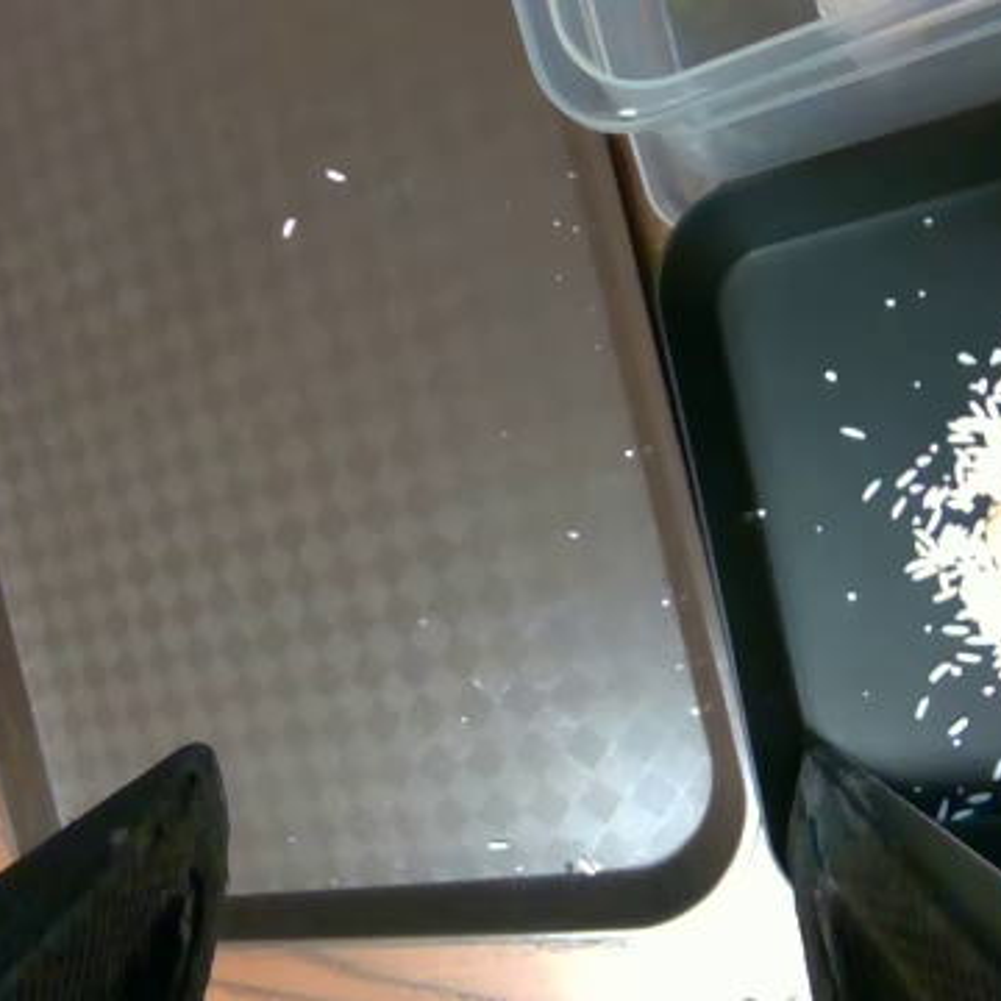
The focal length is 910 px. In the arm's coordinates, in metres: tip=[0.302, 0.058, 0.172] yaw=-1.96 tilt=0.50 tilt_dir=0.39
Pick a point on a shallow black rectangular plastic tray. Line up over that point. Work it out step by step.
Shallow black rectangular plastic tray: pixel (813, 246)
Spot straight below the gripper: (715, 582)
Offset right in the image ≈ 0.022 m
Offset up in the image ≈ 0.091 m
Image right, in the arm's axes = (cos(yaw), sin(yaw)) = (cos(-1.96), sin(-1.96)) = (-0.379, -0.925)
Image up, in the arm's axes = (-sin(yaw), cos(yaw)) = (0.925, -0.379)
Move = offset right * image right + offset up * image up = 0.022 * (-0.379, -0.925) + 0.091 * (0.925, -0.379) = (0.076, -0.055) m
Goal = tip + move = (0.302, 0.058) + (0.076, -0.055) = (0.378, 0.003) m
Length of the move = sqrt(0.076^2 + (-0.055)^2) = 0.094 m
Lined up before the move (within 0.02 m)? 0.094 >= 0.02, so no
